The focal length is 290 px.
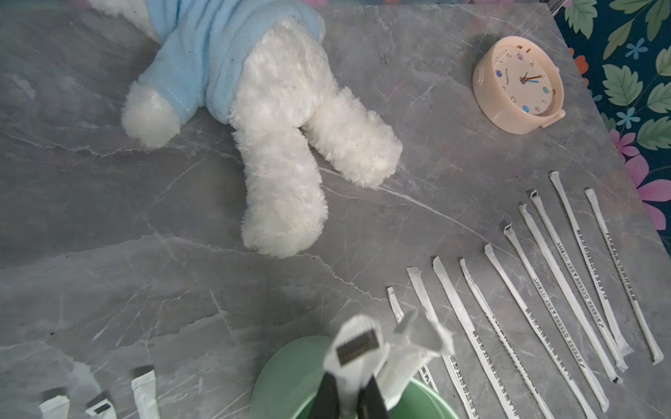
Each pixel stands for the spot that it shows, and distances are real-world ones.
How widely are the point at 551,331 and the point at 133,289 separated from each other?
44.1cm

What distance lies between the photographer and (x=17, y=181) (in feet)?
0.827

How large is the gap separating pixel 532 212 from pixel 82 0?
0.554 metres

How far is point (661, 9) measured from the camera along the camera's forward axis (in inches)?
17.08

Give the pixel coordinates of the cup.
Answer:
[281,386]

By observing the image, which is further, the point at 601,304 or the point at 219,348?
the point at 601,304

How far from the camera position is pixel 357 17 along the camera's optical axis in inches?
15.54

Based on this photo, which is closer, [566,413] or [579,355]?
[566,413]

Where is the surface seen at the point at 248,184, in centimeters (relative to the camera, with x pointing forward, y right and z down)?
(24.9, -7.2, -1.9)

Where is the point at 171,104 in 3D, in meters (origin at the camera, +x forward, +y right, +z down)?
(0.235, -0.125, -0.075)

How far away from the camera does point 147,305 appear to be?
0.815 feet

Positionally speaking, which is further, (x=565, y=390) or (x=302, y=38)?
(x=565, y=390)

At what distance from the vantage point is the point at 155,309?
24.9cm

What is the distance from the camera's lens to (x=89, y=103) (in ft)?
0.928

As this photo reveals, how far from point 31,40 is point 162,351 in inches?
11.34

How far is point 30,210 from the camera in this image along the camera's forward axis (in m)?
0.249

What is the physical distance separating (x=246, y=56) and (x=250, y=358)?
8.92 inches

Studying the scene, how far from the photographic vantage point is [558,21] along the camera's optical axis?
0.560 meters
